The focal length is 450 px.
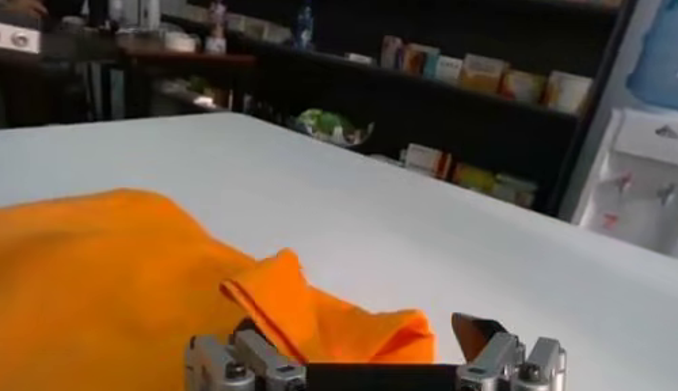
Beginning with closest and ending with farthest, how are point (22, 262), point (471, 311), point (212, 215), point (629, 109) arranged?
point (22, 262) → point (471, 311) → point (212, 215) → point (629, 109)

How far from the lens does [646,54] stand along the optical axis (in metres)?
1.27

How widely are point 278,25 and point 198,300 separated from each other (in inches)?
83.82

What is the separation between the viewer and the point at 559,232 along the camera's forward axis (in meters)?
0.48

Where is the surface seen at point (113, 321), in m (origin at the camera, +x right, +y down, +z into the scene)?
(-0.115, 0.064, 0.225)

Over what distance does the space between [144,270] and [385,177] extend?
356 mm

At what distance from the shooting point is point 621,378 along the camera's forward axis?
0.26 m

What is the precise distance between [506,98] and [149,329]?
1477 millimetres

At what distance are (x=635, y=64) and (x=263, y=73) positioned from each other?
5.309ft

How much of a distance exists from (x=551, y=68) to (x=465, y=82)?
0.973ft

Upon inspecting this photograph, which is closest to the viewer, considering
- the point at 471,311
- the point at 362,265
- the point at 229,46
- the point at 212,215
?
the point at 471,311

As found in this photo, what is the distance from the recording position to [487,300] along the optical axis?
0.32 m

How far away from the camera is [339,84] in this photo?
81.63 inches

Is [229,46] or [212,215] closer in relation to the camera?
[212,215]

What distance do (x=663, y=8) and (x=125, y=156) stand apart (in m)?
1.41

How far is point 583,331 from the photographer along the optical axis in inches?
11.93

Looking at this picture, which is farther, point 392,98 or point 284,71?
point 284,71

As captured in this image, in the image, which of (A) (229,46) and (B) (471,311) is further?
(A) (229,46)

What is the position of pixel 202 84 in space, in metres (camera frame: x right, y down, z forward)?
(-0.758, -0.611, 2.538)

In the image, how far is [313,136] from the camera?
1.92m

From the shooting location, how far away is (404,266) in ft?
1.16

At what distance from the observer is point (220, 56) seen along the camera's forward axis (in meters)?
1.81

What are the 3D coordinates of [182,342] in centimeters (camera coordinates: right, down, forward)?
(-7.8, 7.3, 22.1)
